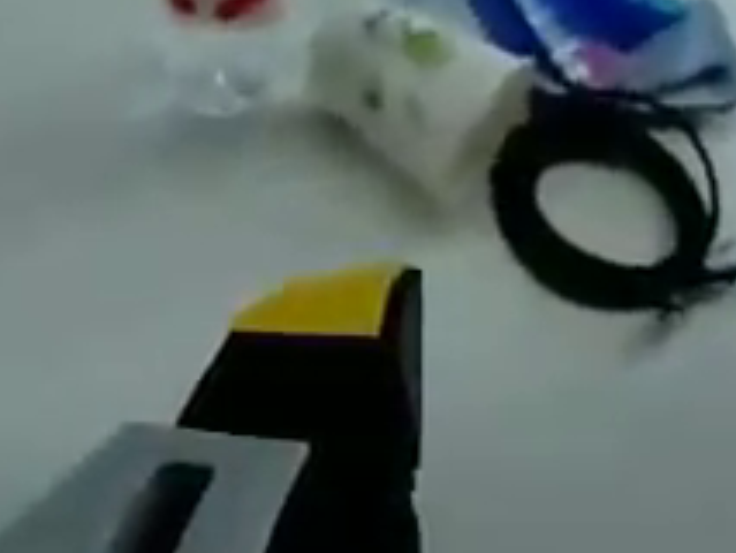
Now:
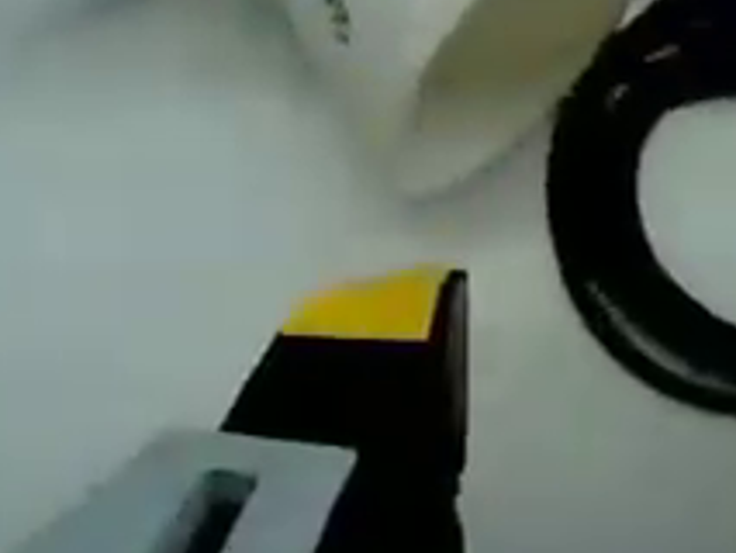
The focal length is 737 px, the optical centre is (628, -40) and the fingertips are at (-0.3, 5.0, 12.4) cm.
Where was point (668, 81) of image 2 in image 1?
[544, 154]
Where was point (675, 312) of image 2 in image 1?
[572, 260]
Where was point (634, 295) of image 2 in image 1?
[548, 254]
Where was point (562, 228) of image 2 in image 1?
[508, 225]
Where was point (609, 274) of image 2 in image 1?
[534, 245]
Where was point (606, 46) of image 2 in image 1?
[510, 139]
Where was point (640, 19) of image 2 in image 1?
[525, 124]
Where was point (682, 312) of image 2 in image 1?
[576, 259]
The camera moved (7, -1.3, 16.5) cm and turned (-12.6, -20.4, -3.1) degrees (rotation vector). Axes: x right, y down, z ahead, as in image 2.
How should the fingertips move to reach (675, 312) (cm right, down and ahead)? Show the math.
Match in image 1: (572, 260)
Lens distortion: large, but it has little effect on this depth
Corrected for the turn = (572, 260) rotated by (12.6, 20.4, 3.1) degrees = (824, 93)
Disparity in y = 93 - 312 = -219 px
Pixels from centre = 93 - (-40) = 133 px
Depth = (focal length · move down - pixels from centre · move ahead) / disparity = (737 · (-1.3) - 133 · 16.5) / (-219) = (-958.1 - 2194.5) / (-219) = -3152.6 / (-219) = 14.4 cm
Right of the camera ≈ 1.0 cm
Down from the camera ≈ 7.5 cm
Offset = (right, down, depth) - fingertips = (1.0, 7.5, 14.4) - (-0.3, 5.0, 12.4) = (1.3, 2.5, 2.0) cm
Between the fingers? no
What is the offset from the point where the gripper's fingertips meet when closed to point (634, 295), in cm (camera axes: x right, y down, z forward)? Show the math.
Match in image 1: (548, 254)
Lens distortion: large, but it has little effect on this depth
Corrected for the turn = (548, 254) rotated by (12.6, 20.4, 3.1) degrees = (801, 84)
Disparity in y = 84 - 295 = -211 px
Pixels from centre = 84 - (-40) = 124 px
Depth = (focal length · move down - pixels from centre · move ahead) / disparity = (737 · (-1.3) - 124 · 16.5) / (-211) = (-958.1 - 2046) / (-211) = -3004.1 / (-211) = 14.2 cm
Right of the camera ≈ 0.1 cm
Down from the camera ≈ 7.0 cm
Offset = (right, down, depth) - fingertips = (0.1, 7.0, 14.2) - (-0.3, 5.0, 12.4) = (0.4, 2.0, 1.8) cm
Between the fingers? no
